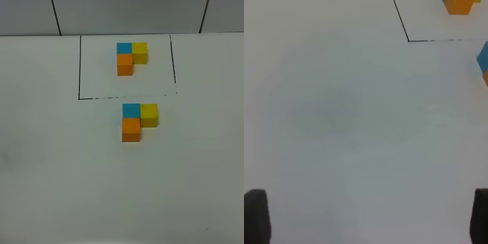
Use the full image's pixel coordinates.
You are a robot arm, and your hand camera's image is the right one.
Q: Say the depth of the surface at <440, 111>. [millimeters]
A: The camera is 445 mm from the surface at <440, 111>.
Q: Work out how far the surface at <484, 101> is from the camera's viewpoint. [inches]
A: Depth: 18.4 in.
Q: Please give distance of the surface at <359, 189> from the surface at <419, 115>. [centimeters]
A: 14.2 cm or so.
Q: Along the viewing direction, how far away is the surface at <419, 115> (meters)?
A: About 0.437 m.
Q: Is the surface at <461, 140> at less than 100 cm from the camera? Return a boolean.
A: True
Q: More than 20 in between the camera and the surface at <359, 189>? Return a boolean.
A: False
